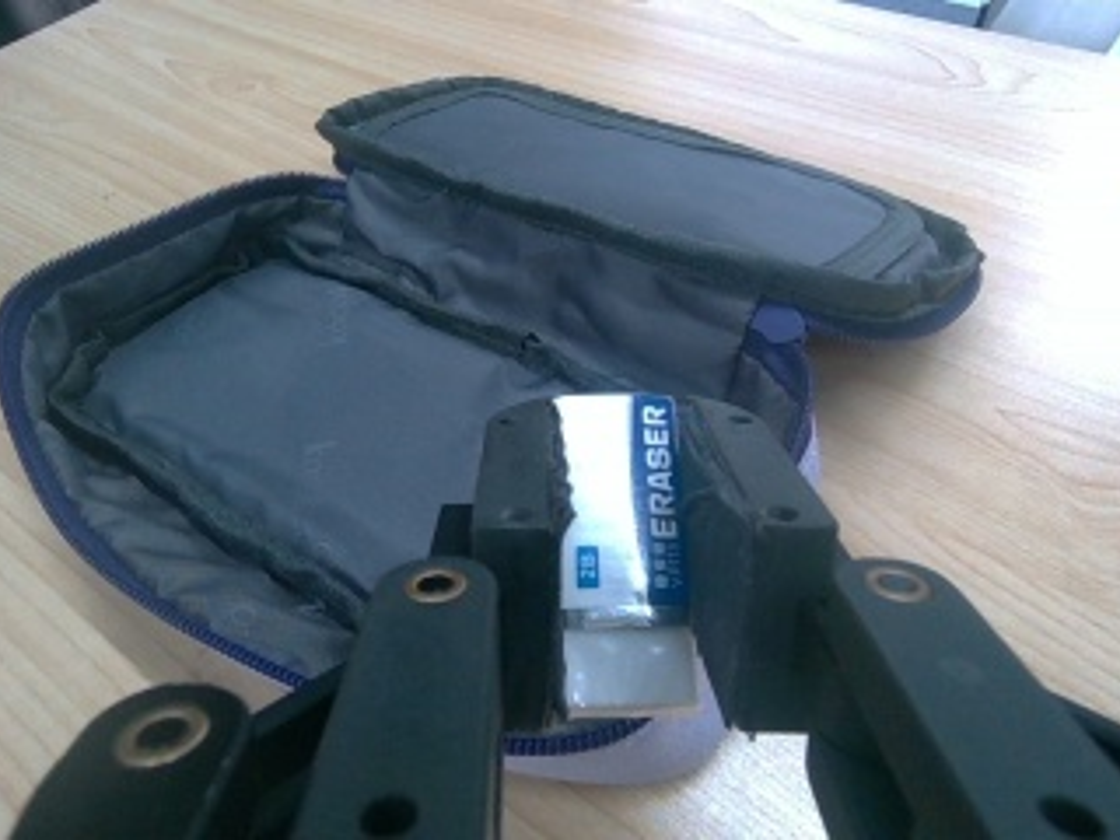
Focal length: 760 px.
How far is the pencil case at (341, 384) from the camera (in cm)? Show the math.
Physical size: about 24.2 cm
Edges: (51, 513), (823, 172)
Apparent size = sqrt((823 - 51)^2 + (513 - 172)^2) = 844 px
Depth = focal length * physical size / apparent size = 760 * 24.2 / 844 = 21.8 cm
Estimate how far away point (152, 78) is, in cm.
37.9
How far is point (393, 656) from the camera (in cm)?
6.3
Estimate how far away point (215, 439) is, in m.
0.215
